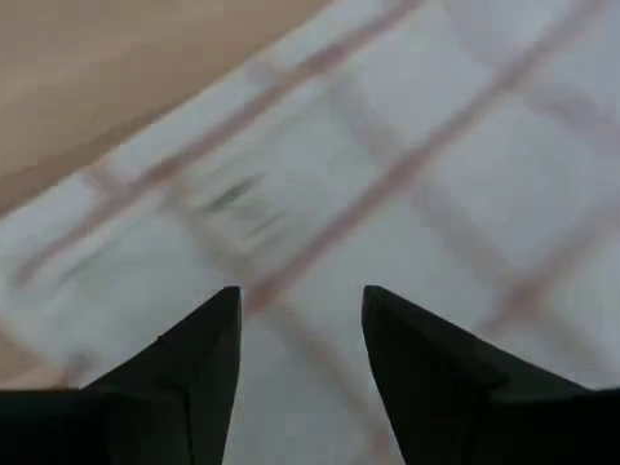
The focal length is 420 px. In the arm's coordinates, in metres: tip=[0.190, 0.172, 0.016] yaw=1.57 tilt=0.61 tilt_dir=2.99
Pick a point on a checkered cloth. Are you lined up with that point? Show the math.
Checkered cloth: at (424, 155)
Spot straight below the gripper: (290, 317)
Gap right in the picture ≈ 0.051 m
Gap up in the picture ≈ 0.059 m
Picture right, in the arm's axes = (cos(yaw), sin(yaw)) = (cos(1.57), sin(1.57)) = (0.001, 1.000)
Picture up, in the arm's axes = (-sin(yaw), cos(yaw)) = (-1.000, 0.001)
Move = gap right × picture right + gap up × picture up = 0.051 × (0.001, 1.000) + 0.059 × (-1.000, 0.001) = (-0.059, 0.051) m
Target = tip + move = (0.190, 0.172) + (-0.059, 0.051) = (0.131, 0.223) m
Length of the move = √((-0.059)² + 0.051²) = 0.078 m
Lined up (within 0.02 m)? 0.078 ≥ 0.02, so no
